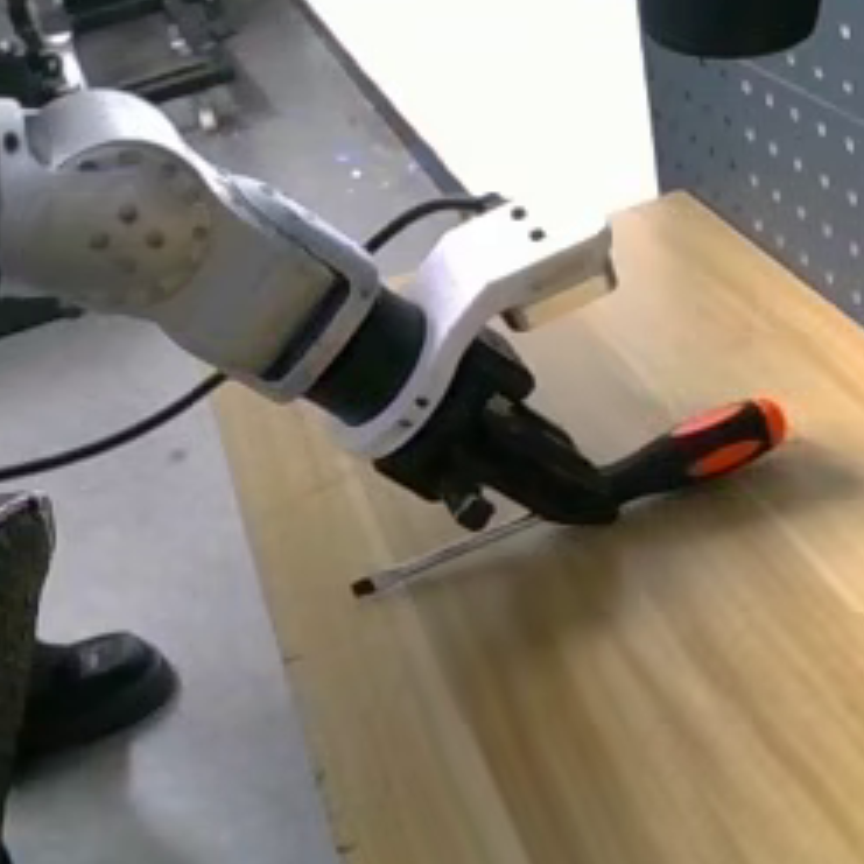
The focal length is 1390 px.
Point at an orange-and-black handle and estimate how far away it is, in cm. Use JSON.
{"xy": [722, 442], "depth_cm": 51.9}
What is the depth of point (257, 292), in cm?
44.8
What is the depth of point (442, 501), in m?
0.55
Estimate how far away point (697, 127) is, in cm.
76.0
